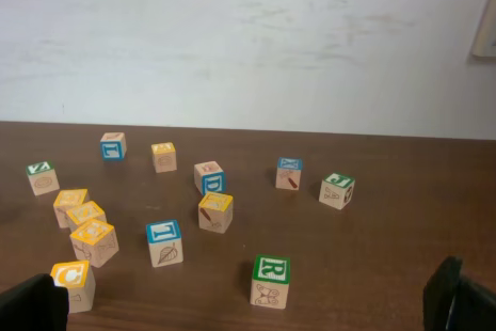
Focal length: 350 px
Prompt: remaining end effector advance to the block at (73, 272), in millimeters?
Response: About 153 mm

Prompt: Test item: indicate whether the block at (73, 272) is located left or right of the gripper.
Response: Left

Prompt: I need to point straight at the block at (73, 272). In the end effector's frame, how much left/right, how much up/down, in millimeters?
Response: Left by 130 mm and down by 127 mm

